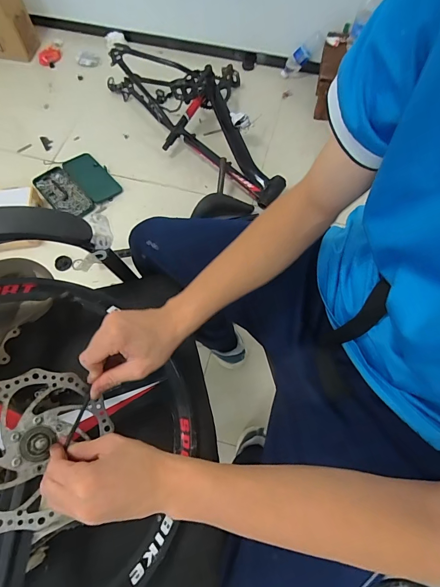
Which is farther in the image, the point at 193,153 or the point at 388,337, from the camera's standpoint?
the point at 193,153

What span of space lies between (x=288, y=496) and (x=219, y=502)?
6.3 centimetres

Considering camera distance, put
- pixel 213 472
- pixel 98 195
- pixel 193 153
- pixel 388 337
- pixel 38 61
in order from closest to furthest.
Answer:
1. pixel 213 472
2. pixel 388 337
3. pixel 98 195
4. pixel 193 153
5. pixel 38 61

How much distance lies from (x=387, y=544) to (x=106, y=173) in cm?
134.4

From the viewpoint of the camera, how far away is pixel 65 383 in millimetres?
390

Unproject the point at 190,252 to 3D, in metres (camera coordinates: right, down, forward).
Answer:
(-0.050, -0.069, 0.571)

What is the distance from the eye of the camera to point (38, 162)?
1301 mm

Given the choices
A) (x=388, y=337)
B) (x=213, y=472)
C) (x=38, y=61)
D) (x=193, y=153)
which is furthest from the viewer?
(x=38, y=61)

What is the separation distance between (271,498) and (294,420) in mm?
179

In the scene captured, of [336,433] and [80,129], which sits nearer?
[336,433]

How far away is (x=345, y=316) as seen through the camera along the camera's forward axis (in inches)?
19.10

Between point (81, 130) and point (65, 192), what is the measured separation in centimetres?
33.3

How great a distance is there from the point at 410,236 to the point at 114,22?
1784 mm

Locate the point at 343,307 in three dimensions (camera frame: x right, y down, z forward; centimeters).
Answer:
(18.1, 2.1, 49.2)

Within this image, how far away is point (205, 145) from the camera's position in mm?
1292

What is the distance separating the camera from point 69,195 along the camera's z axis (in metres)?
1.220

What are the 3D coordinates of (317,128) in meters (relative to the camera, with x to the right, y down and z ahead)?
(0.399, -0.673, 1.369)

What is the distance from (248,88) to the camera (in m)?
1.485

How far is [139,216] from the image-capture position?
4.033 ft

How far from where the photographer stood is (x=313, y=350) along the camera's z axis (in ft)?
1.673

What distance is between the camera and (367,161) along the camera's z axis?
12.43 inches

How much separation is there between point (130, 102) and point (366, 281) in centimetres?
136.6
